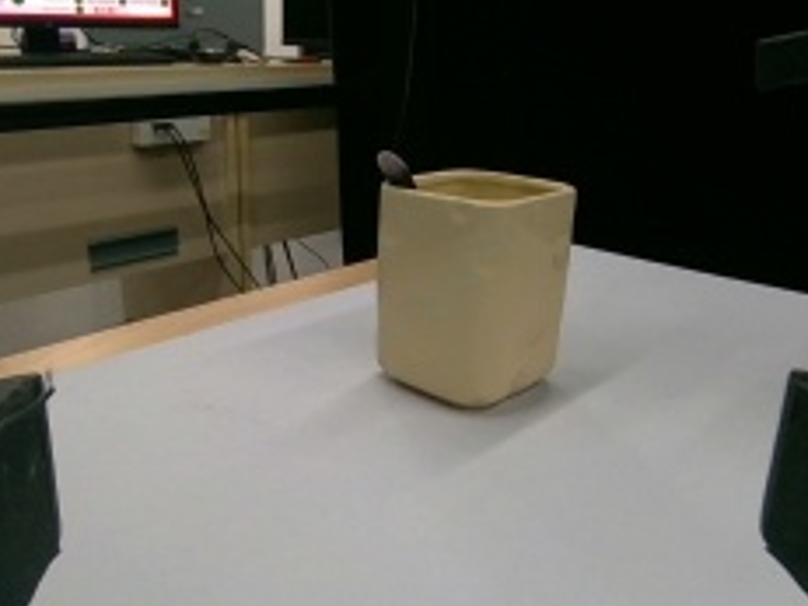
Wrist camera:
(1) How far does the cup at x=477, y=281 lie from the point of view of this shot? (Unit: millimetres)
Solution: Approximately 361 millimetres.
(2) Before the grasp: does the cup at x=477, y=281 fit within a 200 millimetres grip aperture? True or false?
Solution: true
